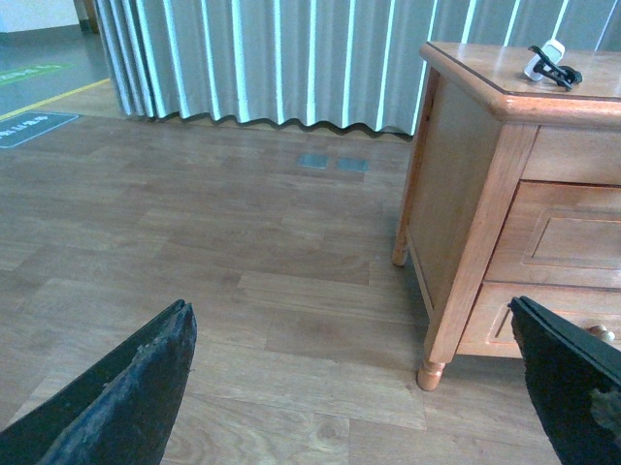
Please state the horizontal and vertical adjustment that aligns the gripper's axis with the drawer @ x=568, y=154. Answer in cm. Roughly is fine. right 27 / down 6
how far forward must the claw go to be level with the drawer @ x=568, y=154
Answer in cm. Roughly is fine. 32
